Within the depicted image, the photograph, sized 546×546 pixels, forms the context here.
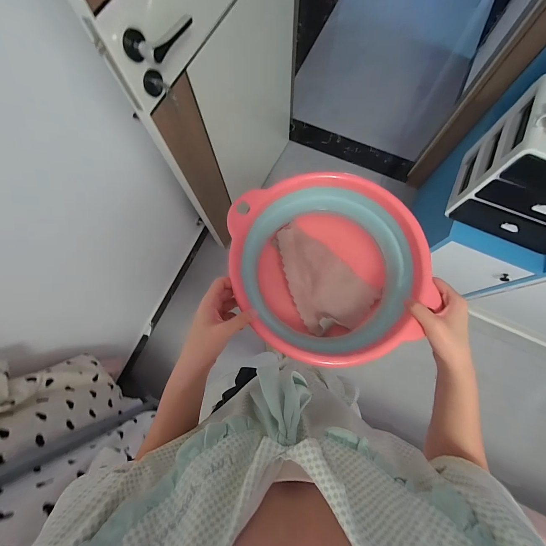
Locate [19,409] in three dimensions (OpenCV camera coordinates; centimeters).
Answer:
(-60.6, 32.7, 64.9)

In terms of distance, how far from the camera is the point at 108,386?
93.4 cm

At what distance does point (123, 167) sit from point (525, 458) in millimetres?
2220

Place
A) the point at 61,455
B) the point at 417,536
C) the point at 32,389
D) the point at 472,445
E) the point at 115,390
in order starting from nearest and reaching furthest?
the point at 417,536
the point at 472,445
the point at 61,455
the point at 32,389
the point at 115,390

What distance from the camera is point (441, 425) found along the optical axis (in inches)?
13.83

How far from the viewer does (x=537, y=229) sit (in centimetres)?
80.2

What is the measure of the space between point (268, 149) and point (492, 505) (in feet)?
5.514

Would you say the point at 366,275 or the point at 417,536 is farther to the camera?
the point at 366,275

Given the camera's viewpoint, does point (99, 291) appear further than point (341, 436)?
Yes

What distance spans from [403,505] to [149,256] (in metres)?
1.198

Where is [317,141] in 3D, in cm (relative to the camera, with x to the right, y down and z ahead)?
(28.4, -84.3, 174.2)

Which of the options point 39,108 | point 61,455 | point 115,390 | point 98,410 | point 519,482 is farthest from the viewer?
point 519,482

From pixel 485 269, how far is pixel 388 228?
1.494 meters

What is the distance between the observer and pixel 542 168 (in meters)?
0.649

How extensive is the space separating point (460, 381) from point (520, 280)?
2.927 ft

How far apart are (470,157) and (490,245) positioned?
30.4 cm

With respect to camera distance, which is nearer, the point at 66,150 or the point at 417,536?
the point at 417,536

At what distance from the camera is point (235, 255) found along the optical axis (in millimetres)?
383

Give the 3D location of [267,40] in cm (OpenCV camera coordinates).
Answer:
(-2.2, -99.2, 116.2)

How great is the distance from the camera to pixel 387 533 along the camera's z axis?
19.4 cm

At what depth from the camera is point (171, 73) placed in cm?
65.1

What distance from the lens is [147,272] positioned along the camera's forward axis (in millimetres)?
1223

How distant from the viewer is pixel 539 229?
801 mm
